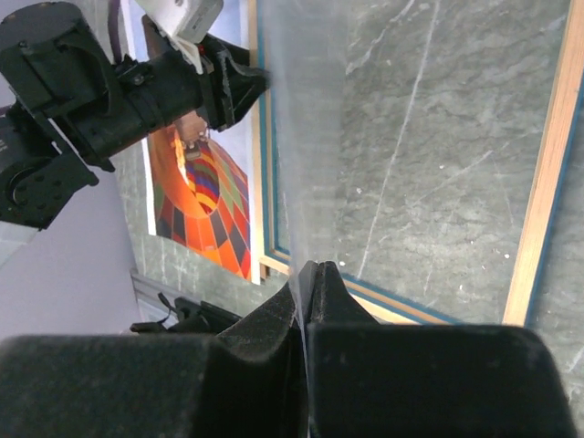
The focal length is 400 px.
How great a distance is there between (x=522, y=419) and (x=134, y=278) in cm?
98.0

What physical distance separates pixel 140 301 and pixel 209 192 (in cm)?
45.0

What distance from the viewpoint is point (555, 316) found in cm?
30.8

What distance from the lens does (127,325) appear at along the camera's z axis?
94.6 cm

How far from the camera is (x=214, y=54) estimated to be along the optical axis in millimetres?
353

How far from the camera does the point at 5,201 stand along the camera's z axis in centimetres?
32.7

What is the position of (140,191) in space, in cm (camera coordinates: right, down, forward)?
(-28.9, -5.4, 79.7)

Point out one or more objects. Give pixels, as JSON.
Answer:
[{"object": "clear pane", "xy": [306, 137]}]

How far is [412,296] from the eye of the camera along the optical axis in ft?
1.329

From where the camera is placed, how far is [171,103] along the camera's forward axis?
1.220 feet

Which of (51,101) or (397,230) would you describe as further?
(397,230)

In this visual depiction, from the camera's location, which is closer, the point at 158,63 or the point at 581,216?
the point at 581,216

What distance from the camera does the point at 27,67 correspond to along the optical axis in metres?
0.293

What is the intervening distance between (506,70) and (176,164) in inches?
19.40

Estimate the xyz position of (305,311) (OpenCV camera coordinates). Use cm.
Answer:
(0.3, 2.2, 9.3)

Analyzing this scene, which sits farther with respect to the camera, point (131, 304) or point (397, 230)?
point (131, 304)

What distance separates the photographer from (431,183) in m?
0.359

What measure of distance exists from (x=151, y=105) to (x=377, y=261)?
271 millimetres
